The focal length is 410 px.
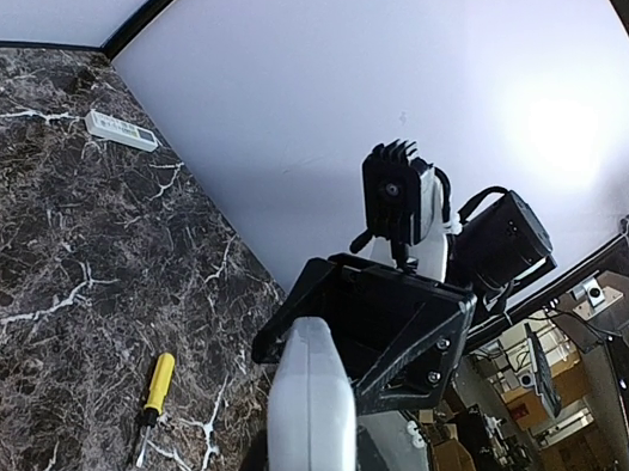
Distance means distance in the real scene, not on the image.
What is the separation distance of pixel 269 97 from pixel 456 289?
649 millimetres

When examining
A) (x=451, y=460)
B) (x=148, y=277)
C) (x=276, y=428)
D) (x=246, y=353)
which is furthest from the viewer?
(x=451, y=460)

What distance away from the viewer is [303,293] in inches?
8.93

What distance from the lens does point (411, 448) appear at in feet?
2.98

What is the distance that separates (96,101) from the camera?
600mm

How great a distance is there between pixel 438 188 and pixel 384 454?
28.80 inches

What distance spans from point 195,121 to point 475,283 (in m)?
0.70

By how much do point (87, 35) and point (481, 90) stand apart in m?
0.78

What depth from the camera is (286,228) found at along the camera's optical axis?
866 millimetres

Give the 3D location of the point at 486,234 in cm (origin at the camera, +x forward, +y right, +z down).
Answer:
(27.3, 12.1, 0.0)

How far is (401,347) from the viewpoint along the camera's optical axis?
0.19 meters

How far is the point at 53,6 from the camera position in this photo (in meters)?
0.49

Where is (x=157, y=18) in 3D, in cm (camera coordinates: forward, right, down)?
(74.4, -33.3, -46.1)

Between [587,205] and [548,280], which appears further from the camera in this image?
[548,280]

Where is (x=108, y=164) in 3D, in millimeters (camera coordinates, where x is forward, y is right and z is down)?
(550, -306, -105)

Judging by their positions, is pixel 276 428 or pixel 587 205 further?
pixel 587 205

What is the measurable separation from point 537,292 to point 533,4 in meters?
0.63

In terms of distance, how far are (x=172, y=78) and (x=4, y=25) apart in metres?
0.39

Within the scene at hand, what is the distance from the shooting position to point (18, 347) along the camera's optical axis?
289mm

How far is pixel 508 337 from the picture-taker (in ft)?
2.95

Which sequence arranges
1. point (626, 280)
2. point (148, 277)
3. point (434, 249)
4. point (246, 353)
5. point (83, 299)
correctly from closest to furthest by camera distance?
point (434, 249)
point (83, 299)
point (148, 277)
point (246, 353)
point (626, 280)

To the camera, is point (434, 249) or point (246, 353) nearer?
point (434, 249)

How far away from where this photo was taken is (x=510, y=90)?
71.9 centimetres
